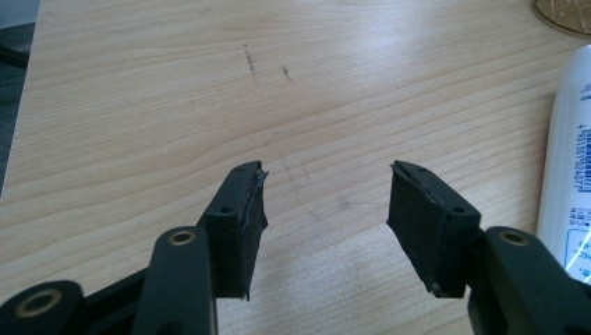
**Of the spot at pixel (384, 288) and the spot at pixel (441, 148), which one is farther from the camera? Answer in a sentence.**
From the camera's viewpoint, the farther of the spot at pixel (441, 148) and the spot at pixel (384, 288) is the spot at pixel (441, 148).

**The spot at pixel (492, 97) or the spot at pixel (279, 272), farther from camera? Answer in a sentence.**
Seen from the camera, of the spot at pixel (492, 97) and the spot at pixel (279, 272) the further one is the spot at pixel (492, 97).

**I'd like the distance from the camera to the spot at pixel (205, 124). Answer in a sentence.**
From the lens, the spot at pixel (205, 124) is about 7.1 in away.

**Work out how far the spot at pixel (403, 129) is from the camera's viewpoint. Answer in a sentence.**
Along the camera's viewing axis, the spot at pixel (403, 129) is 6.9 in out.

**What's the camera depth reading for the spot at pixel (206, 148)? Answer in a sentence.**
The distance between the lens and the spot at pixel (206, 148) is 6.8 in.

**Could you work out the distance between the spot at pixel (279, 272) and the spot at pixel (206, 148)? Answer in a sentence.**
The actual distance between the spot at pixel (279, 272) and the spot at pixel (206, 148) is close to 3.2 in.

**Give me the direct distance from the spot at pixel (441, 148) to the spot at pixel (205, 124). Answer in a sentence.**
As the crow flies, the spot at pixel (441, 148) to the spot at pixel (205, 124) is 5.3 in.

